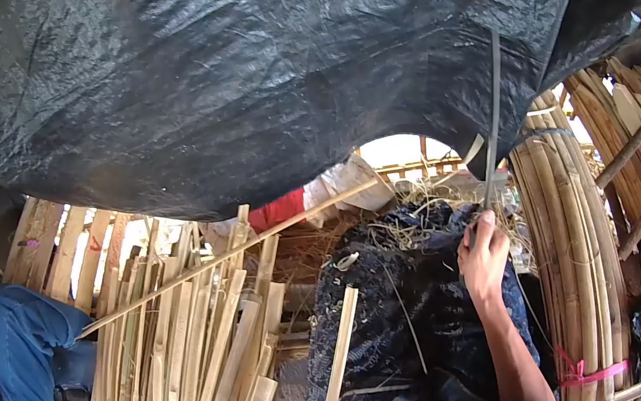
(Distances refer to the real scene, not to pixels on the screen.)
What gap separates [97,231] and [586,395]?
4.529 ft

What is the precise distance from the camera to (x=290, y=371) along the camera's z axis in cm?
58.6

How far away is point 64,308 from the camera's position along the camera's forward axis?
670 mm

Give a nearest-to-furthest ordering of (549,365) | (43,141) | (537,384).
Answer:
(537,384), (549,365), (43,141)

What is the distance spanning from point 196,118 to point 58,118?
0.315 metres

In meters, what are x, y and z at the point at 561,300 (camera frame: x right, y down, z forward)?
(0.449, 0.177, 0.449)

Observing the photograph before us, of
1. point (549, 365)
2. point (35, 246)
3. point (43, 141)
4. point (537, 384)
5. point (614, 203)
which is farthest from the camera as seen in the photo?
point (35, 246)

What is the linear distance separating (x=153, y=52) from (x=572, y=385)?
0.899 m

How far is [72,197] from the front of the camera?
714mm

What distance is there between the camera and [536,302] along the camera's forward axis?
1.643 feet

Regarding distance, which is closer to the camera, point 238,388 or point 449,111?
point 238,388

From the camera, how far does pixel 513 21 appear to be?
42.9cm

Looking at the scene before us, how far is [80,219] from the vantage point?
819 millimetres

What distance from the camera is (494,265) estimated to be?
39.4 centimetres

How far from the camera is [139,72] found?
16.47 inches

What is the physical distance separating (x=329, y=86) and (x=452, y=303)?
18.02 inches

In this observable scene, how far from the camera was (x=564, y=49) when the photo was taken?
0.420 meters

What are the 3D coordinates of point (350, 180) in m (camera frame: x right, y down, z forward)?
(0.106, -0.071, 1.120)

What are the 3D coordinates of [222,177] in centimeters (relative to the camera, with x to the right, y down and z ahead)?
(-22.2, -5.3, 70.8)

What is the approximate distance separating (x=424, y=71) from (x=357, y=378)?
0.629 meters

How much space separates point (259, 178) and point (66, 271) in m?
0.681

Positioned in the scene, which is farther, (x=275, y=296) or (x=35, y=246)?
(x=35, y=246)

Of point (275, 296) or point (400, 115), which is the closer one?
point (275, 296)
